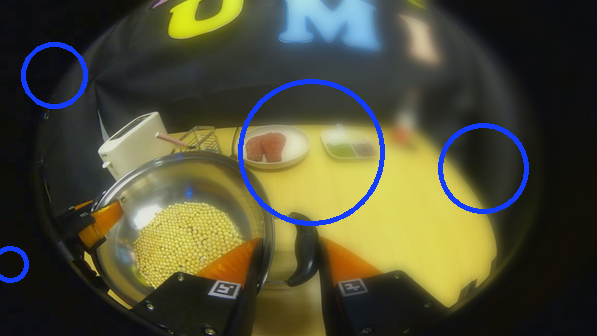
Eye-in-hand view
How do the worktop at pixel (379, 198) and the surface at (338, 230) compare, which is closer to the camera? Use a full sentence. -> From the camera's viewpoint, the closer of the worktop at pixel (379, 198) and the surface at (338, 230) is the surface at (338, 230).
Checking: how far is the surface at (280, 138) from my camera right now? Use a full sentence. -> The depth of the surface at (280, 138) is 18.4 inches.
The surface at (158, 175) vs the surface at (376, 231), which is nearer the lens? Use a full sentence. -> Between the surface at (158, 175) and the surface at (376, 231), the one that comes first in depth is the surface at (158, 175).
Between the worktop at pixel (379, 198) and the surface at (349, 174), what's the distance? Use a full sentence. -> The segment joining the worktop at pixel (379, 198) and the surface at (349, 174) has a length of 3.8 inches.
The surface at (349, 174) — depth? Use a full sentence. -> The surface at (349, 174) lies at roughly 15.3 inches from the camera.
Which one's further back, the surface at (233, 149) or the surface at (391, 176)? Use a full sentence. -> In this photo, of the surface at (233, 149) and the surface at (391, 176), the more distant one is the surface at (233, 149).
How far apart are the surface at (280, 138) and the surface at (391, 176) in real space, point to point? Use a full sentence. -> Taking depth into account, the surface at (280, 138) and the surface at (391, 176) are 12.6 inches apart.
